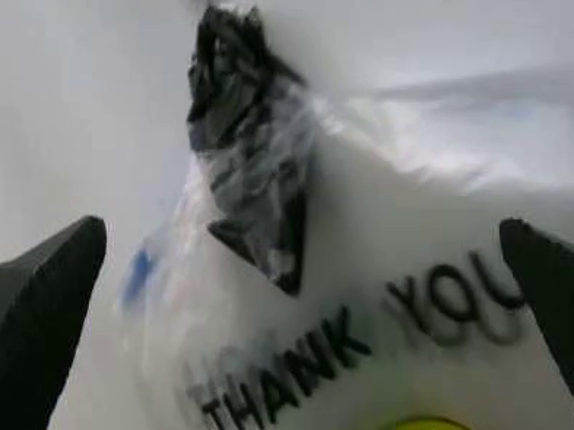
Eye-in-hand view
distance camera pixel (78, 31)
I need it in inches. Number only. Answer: 14.7
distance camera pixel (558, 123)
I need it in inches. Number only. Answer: 8.3
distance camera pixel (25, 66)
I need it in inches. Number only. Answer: 16.4
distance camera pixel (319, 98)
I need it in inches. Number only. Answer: 10.4
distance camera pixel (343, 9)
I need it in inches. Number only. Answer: 10.6
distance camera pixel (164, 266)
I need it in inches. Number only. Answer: 13.1
